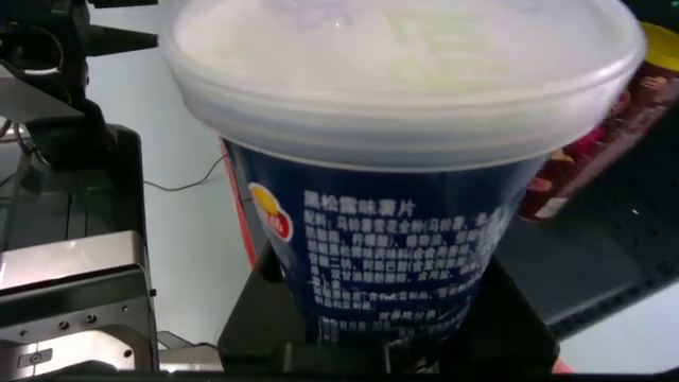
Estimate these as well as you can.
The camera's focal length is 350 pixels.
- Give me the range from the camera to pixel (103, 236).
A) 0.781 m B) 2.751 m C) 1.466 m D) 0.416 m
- D
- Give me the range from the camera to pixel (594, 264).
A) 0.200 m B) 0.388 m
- B
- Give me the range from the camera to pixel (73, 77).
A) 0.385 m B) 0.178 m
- A
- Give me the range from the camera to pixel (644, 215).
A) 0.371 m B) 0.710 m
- A
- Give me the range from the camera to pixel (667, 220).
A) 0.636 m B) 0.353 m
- B
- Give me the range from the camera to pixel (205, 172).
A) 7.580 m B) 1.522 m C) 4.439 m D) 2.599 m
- B
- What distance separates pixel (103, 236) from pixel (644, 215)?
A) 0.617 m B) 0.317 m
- A
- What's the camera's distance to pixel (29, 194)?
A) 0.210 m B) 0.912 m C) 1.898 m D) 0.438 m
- D
